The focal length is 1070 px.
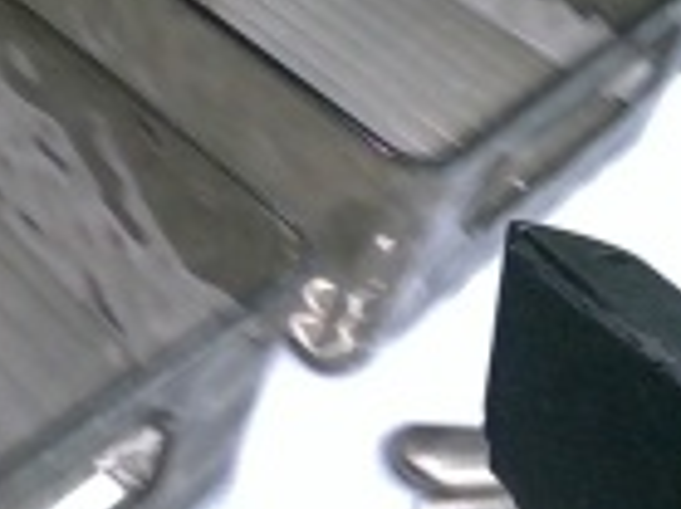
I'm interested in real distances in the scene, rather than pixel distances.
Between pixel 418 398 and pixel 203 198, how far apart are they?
0.090 meters

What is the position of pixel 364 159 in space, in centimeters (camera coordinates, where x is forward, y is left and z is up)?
(21.3, -0.4, 1.9)

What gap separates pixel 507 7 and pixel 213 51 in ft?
0.531

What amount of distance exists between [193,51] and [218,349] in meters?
0.082

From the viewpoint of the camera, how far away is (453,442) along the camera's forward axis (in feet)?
0.840

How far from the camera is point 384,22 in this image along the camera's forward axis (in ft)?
1.173

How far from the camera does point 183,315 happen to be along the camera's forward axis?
0.759 ft

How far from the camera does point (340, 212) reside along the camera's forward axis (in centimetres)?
22.8

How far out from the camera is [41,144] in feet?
0.776

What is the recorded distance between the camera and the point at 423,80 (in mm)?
343

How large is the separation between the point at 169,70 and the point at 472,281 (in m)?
0.103

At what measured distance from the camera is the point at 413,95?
33.7 cm

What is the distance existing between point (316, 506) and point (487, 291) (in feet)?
0.271

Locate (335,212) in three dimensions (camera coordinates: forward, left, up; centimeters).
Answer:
(22.8, 0.2, 0.9)

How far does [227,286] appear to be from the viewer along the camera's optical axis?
213 mm

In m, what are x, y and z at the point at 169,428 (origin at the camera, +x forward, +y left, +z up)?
(0.184, 0.030, -0.030)

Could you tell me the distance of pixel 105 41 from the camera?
0.254m

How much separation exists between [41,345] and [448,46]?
17.4cm
